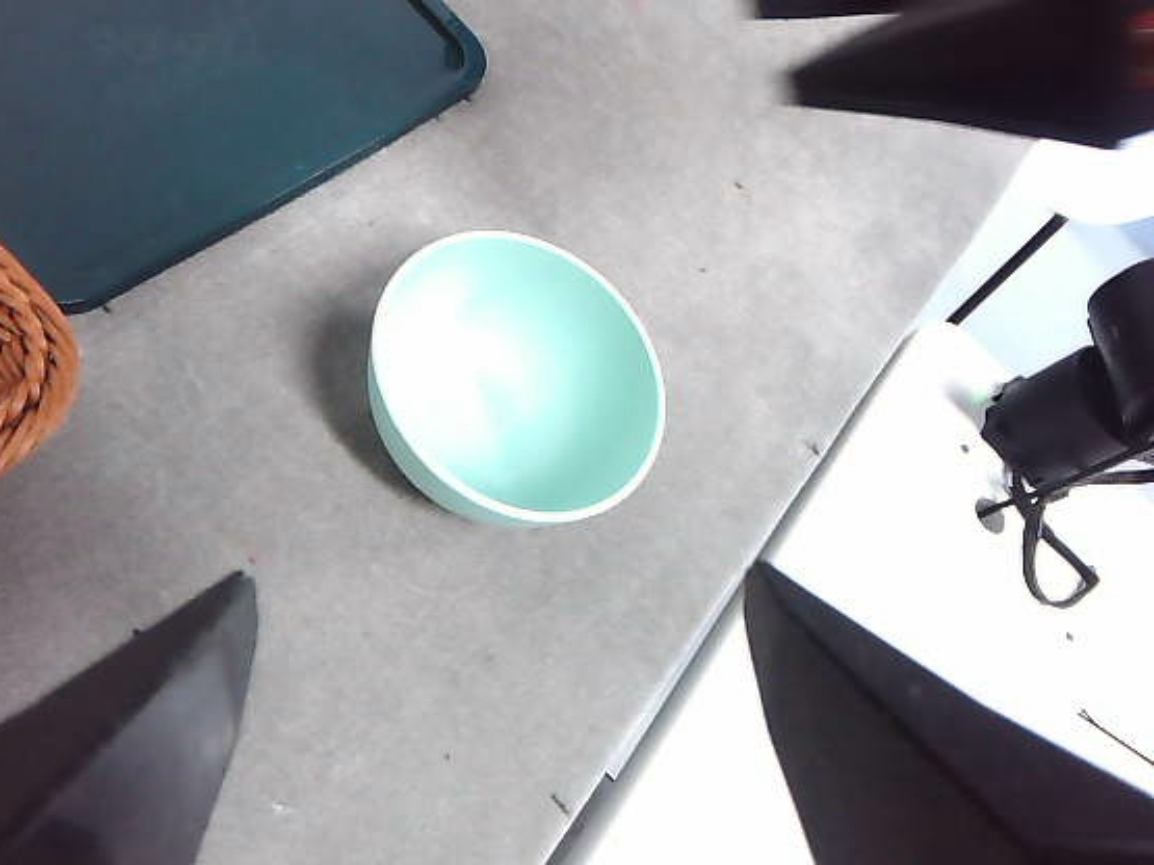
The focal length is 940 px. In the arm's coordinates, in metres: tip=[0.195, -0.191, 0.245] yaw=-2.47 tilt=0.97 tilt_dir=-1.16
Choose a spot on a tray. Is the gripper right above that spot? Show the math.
Tray: pixel (125, 75)
Where the gripper would land: (267, 821)
Gap right in the image ≈ -0.097 m
Gap up in the image ≈ 0.279 m
Image right, in the arm's axes = (cos(yaw), sin(yaw)) = (cos(-2.47), sin(-2.47)) = (-0.783, -0.622)
Image up, in the arm's axes = (-sin(yaw), cos(yaw)) = (0.622, -0.783)
Move = gap right · image right + gap up · image up = -0.097 · (-0.783, -0.622) + 0.279 · (0.622, -0.783) = (0.249, -0.158) m
New position = tip + move = (0.195, -0.191) + (0.249, -0.158) = (0.444, -0.349) m
Distance to move = √(0.249² + (-0.158)²) = 0.295 m
Lined up (within 0.02 m)? 0.295 ≥ 0.02, so no
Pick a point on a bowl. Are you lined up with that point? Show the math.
Bowl: pixel (514, 367)
Where the gripper would land: (267, 821)
Gap right in the image ≈ 0.085 m
Gap up in the image ≈ 0.186 m
Image right, in the arm's axes = (cos(yaw), sin(yaw)) = (cos(-2.47), sin(-2.47)) = (-0.783, -0.622)
Image up, in the arm's axes = (-sin(yaw), cos(yaw)) = (0.622, -0.783)
Move = gap right · image right + gap up · image up = 0.085 · (-0.783, -0.622) + 0.186 · (0.622, -0.783) = (0.049, -0.199) m
New position = tip + move = (0.195, -0.191) + (0.049, -0.199) = (0.244, -0.390) m
Distance to move = √(0.049² + (-0.199)²) = 0.205 m
Lined up (within 0.02 m)? 0.205 ≥ 0.02, so no
